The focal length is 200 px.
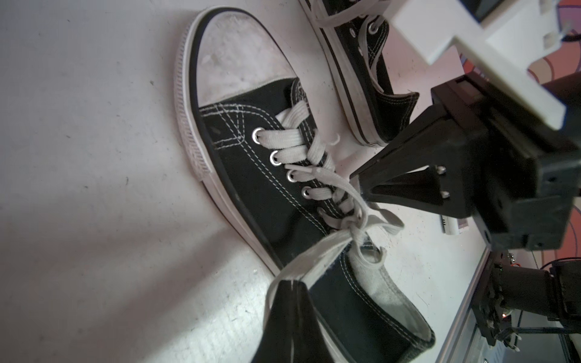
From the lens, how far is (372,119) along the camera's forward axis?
193 mm

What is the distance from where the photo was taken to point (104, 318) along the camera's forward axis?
97 millimetres

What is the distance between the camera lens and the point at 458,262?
0.304m

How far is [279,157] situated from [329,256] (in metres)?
0.063

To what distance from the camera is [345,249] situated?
149 millimetres

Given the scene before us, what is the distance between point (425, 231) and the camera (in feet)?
0.876

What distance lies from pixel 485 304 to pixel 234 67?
0.442 m

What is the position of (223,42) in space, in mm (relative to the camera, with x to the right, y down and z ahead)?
(-38, -70, 112)

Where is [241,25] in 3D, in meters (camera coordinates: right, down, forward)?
(-0.029, -0.082, 0.117)

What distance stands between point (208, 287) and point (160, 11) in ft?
0.540

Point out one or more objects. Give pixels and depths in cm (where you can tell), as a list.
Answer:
- lace strand [318, 251]
- crossing [354, 227]: 13.8 cm

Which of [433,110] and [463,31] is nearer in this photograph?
[463,31]

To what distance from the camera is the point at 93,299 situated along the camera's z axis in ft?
0.314

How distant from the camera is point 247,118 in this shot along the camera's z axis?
116 mm

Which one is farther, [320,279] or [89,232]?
[320,279]

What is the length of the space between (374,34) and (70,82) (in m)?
0.232

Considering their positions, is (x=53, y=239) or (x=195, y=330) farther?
(x=195, y=330)

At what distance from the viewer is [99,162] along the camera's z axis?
102mm
